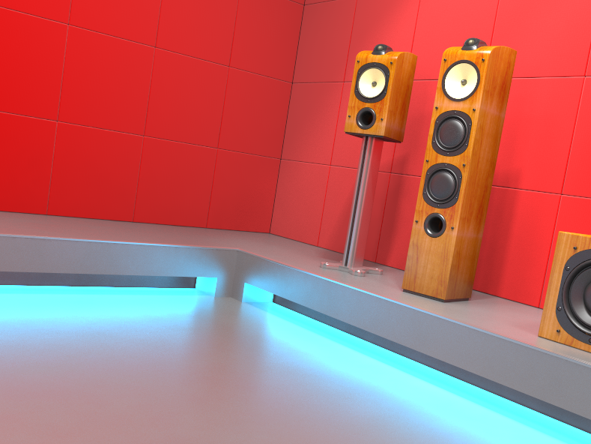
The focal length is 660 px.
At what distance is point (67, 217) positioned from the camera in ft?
11.8

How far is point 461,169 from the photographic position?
264 cm

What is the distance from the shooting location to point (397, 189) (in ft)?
11.9

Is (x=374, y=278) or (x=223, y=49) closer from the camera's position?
(x=374, y=278)

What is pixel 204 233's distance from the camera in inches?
151

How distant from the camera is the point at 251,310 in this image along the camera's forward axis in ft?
10.3

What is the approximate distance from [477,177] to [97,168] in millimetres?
2069

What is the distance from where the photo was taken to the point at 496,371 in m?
2.16

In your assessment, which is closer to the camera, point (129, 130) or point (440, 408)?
point (440, 408)

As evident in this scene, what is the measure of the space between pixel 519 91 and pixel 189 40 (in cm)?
188

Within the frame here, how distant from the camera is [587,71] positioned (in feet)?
9.34

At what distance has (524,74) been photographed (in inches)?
121

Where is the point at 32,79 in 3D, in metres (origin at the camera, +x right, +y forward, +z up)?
(-1.34, 3.38, 0.72)

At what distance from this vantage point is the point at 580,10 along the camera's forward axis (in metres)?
2.90

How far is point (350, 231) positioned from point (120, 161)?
1.43 meters

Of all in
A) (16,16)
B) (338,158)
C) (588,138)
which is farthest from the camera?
(338,158)

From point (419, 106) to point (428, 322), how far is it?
1.52 m

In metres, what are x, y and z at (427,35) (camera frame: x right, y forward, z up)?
(0.69, 3.54, 0.97)

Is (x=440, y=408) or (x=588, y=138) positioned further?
(x=588, y=138)

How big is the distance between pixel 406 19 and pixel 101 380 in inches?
104

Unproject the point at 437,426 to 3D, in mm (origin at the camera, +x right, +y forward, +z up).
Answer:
(417, 1941, -599)

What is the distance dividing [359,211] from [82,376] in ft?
5.32

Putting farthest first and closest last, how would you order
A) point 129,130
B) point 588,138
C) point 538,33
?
point 129,130, point 538,33, point 588,138
